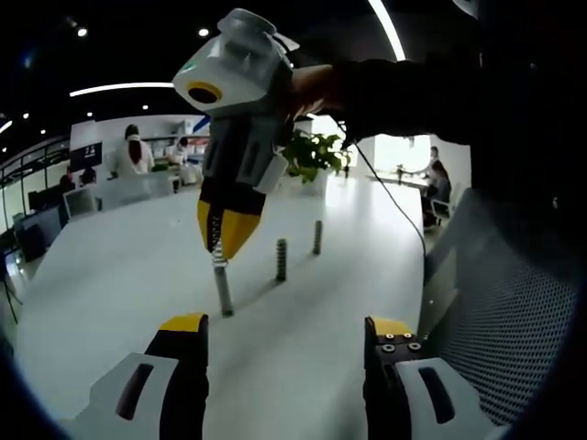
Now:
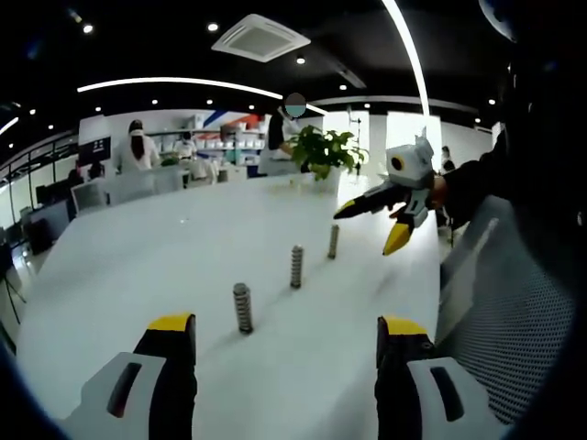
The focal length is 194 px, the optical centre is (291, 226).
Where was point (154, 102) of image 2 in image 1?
[145, 107]
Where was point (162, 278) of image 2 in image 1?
[155, 276]
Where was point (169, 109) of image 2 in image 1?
[159, 114]
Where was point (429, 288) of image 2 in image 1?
[413, 280]
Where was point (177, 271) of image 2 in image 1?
[169, 269]
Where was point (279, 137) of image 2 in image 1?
hidden
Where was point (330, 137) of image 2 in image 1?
[317, 141]
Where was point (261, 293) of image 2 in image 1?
[248, 286]
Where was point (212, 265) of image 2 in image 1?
[202, 263]
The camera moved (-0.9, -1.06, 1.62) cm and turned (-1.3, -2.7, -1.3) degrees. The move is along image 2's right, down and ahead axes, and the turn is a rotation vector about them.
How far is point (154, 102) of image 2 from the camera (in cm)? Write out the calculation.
In image 1: (145, 107)
Lens distortion: too large to triangulate
Depth by eye ≈ 283.4 cm
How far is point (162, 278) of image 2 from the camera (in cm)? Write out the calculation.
In image 1: (155, 276)
Lens distortion: too large to triangulate
Depth by eye ≈ 24.1 cm
